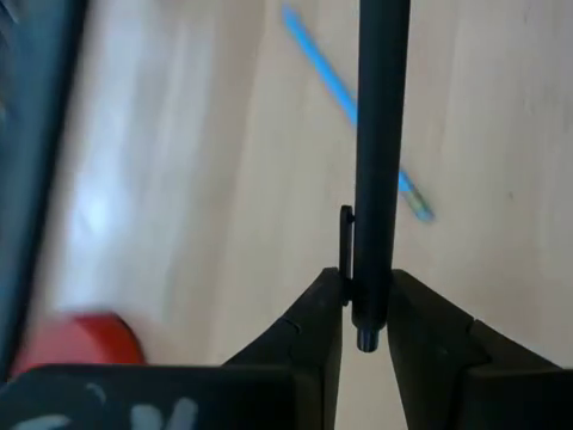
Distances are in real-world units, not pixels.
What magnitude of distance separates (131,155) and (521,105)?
0.960ft

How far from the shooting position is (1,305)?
0.38 meters

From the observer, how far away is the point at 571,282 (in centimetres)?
16.2

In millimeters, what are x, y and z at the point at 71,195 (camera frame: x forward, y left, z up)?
(378, 202, 18)

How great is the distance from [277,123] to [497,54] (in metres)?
0.14

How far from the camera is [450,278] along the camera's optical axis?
0.620 feet

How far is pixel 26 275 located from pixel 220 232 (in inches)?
9.42

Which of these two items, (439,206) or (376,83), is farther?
(439,206)

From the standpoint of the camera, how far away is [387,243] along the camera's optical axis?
0.293 feet

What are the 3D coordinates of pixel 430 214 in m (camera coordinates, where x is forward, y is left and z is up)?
(0.199, -0.076, 0.000)

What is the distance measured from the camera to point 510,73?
0.19 m

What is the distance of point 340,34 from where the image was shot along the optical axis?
0.25 meters

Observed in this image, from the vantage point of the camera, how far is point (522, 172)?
0.18 m

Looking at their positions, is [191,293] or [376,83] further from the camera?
[191,293]

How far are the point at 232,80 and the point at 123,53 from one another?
144mm

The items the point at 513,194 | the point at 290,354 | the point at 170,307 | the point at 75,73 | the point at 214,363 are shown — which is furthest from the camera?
the point at 75,73

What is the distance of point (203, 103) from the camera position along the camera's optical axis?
0.30 m

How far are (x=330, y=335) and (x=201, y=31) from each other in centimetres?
31.0

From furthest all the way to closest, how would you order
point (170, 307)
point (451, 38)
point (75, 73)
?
1. point (75, 73)
2. point (170, 307)
3. point (451, 38)

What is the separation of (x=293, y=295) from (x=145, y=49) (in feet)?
0.86

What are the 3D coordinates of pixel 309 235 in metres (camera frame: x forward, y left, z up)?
(0.236, -0.015, -0.013)

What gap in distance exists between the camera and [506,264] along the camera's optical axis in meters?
0.18

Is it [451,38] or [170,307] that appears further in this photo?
[170,307]
